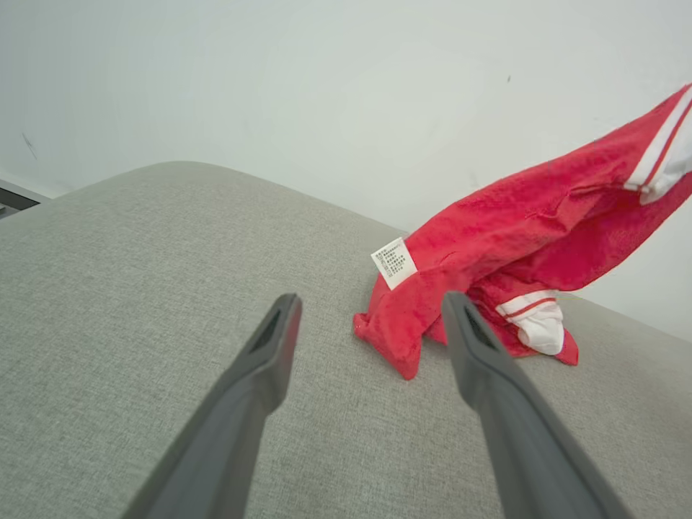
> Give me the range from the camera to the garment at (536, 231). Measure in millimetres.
229 mm
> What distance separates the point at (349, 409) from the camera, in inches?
8.7 in
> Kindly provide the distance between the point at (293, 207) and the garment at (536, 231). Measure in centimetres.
29.0 cm
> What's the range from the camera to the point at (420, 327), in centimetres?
25.0 cm
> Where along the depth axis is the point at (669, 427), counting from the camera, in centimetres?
29.2 cm
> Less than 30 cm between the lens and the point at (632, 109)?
no
